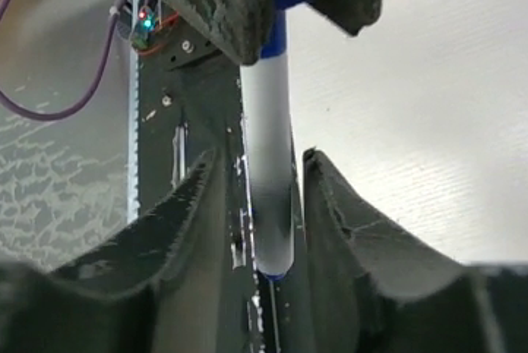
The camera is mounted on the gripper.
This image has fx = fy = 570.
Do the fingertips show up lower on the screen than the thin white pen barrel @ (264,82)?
yes
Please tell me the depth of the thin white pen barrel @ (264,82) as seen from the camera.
approximately 10.6 cm
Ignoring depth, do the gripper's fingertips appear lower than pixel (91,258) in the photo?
no
